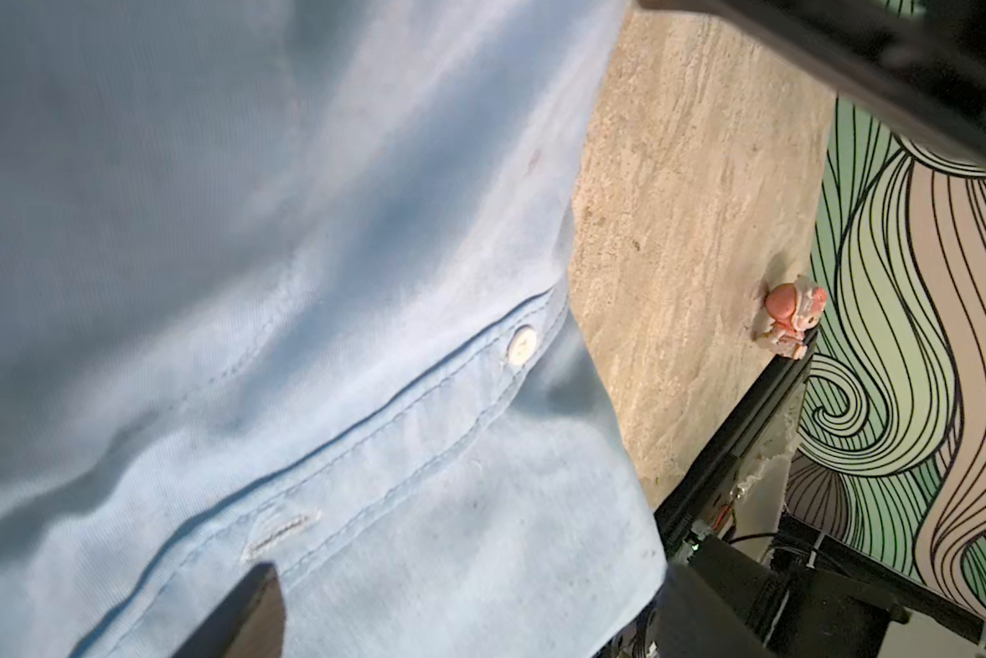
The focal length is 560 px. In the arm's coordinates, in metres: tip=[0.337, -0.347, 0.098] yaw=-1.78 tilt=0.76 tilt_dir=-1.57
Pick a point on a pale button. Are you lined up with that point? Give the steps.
Pale button: at (522, 344)
Going straight down, the gripper lands at: (301, 439)
Error right in the picture ≈ 0.066 m
Error up in the picture ≈ 0.005 m
Picture right, in the arm's axes = (cos(yaw), sin(yaw)) = (cos(-1.78), sin(-1.78)) = (-0.208, -0.978)
Picture up, in the arm's axes = (-sin(yaw), cos(yaw)) = (0.978, -0.208)
Move = error right · picture right + error up · picture up = 0.066 · (-0.208, -0.978) + 0.005 · (0.978, -0.208) = (-0.009, -0.066) m
Target = tip + move = (0.337, -0.347) + (-0.009, -0.066) = (0.328, -0.413) m
Distance to move = √((-0.009)² + (-0.066)²) = 0.067 m
Lined up (within 0.02 m)? 0.067 ≥ 0.02, so no
